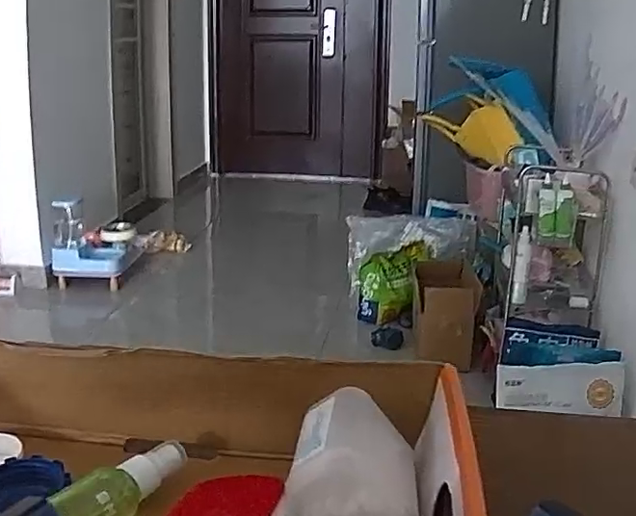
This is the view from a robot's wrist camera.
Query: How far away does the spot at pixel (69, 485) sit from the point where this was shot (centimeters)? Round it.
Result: 36
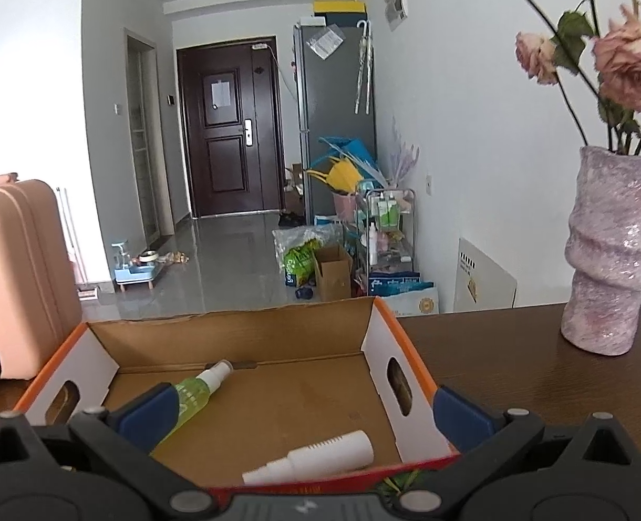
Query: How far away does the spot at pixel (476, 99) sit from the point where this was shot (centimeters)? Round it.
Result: 116
